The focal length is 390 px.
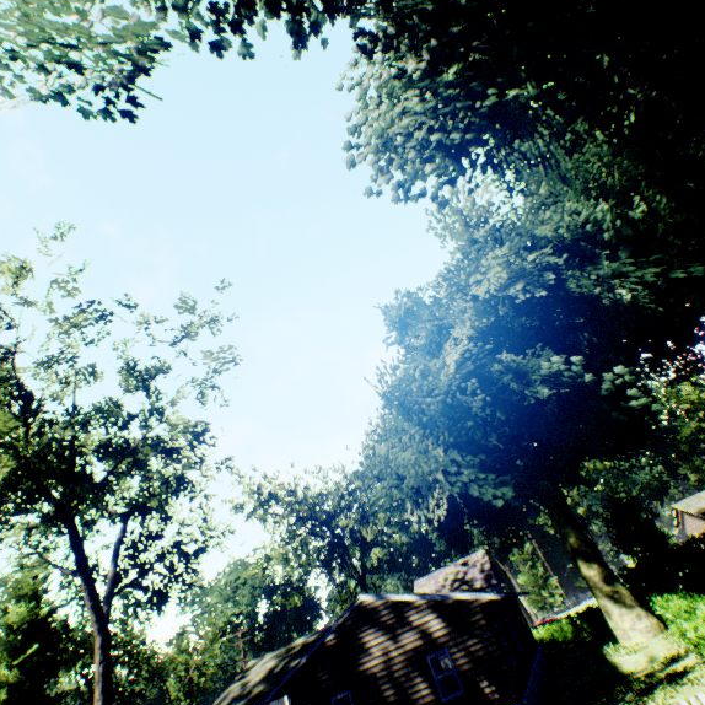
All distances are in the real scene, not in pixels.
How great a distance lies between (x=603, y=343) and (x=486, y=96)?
23904 mm

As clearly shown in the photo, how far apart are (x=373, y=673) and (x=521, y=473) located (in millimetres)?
11946

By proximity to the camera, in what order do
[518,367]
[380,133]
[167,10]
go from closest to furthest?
[167,10], [380,133], [518,367]

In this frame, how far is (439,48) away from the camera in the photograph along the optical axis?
27.4 feet

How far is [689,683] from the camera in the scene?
1439 centimetres

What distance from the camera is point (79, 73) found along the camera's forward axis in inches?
274

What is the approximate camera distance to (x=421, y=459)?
26.7m

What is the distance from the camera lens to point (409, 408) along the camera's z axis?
2159cm

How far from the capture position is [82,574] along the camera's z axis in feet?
54.7

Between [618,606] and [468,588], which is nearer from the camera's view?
[618,606]

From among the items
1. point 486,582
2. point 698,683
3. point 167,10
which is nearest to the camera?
point 167,10

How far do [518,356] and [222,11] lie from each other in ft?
61.7

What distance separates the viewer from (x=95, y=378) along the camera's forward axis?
55.0 ft

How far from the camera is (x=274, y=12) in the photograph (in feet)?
22.1

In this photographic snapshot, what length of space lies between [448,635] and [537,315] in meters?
16.9

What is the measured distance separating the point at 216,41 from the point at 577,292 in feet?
70.4

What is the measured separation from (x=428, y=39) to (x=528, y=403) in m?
16.9

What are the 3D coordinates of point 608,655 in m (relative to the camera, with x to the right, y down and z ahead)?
(13.51, 15.89, 21.47)

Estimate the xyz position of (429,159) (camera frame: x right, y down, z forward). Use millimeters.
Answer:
(1334, -3349, 6651)

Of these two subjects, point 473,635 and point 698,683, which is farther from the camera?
point 473,635

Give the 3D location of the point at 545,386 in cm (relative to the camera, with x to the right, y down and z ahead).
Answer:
(982, 167, 2004)

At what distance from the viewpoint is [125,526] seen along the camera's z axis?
20.8m
